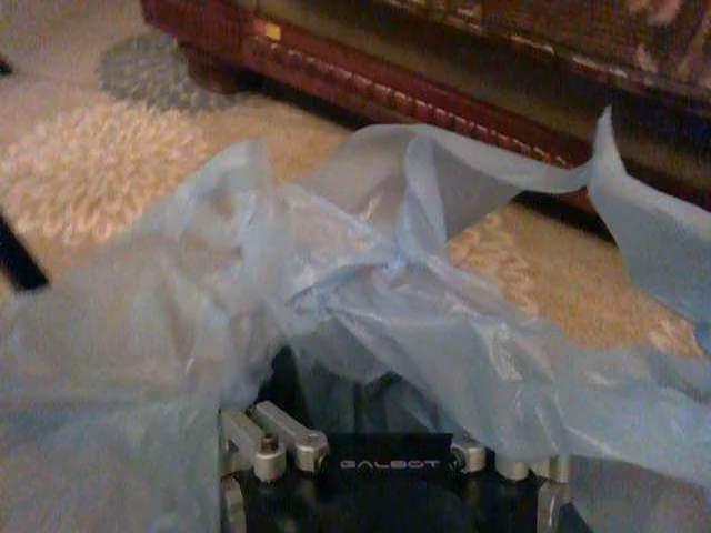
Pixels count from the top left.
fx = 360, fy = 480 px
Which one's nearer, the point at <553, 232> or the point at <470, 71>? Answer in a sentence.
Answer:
Between the point at <553, 232> and the point at <470, 71>, the lens is nearest to the point at <470, 71>.
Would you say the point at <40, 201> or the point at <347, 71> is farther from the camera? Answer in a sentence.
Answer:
Comparing the point at <347, 71> and the point at <40, 201>, the more distant object is the point at <347, 71>.
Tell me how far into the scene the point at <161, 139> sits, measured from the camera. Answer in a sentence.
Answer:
The point at <161, 139> appears at a camera distance of 27.5 inches.
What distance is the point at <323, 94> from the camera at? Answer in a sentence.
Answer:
The point at <323, 94> appears at a camera distance of 28.5 inches.
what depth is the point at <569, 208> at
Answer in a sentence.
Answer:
From where the picture was taken, the point at <569, 208> is about 31.4 inches away.
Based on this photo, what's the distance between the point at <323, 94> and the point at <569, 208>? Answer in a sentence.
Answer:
Going straight from the point at <323, 94> to the point at <569, 208> covers 22.3 inches.
